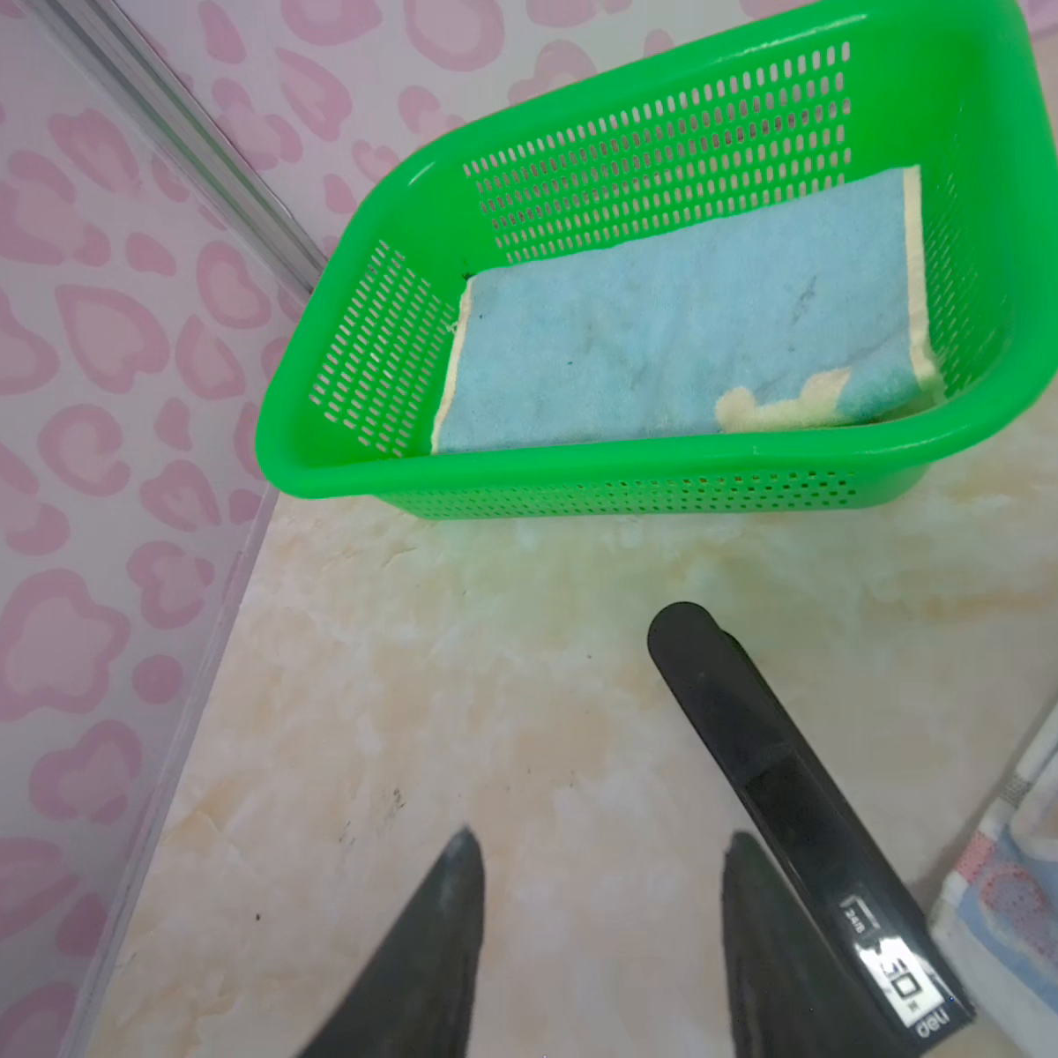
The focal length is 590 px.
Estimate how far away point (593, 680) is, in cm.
29.3
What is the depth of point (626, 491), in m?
0.275
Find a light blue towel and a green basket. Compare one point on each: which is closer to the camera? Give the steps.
Light blue towel: at (751, 321), depth: about 29.0 cm
Green basket: at (845, 90), depth: about 32.0 cm
Depths: 29.0 < 32.0
Closer to the camera: light blue towel
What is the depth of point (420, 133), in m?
0.488
